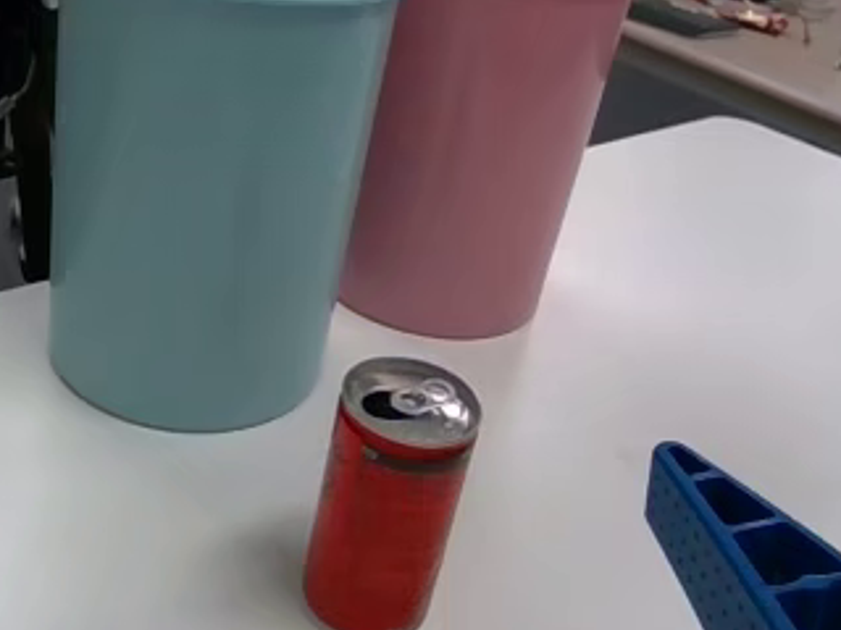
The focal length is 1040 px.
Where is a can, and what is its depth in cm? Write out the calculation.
Position in the image: (395, 505)
Opposite edges: (321, 489), (452, 517)
Span in pixels = sqrt((452 - 321)^2 + (517 - 489)^2) = 134 px
Actual span ≈ 4.9 cm
Depth = focal length * actual span / span in pixels = 1040 * 4.9 / 134 = 38.0 cm
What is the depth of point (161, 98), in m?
0.428
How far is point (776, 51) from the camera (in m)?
1.799
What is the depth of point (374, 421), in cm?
36.7
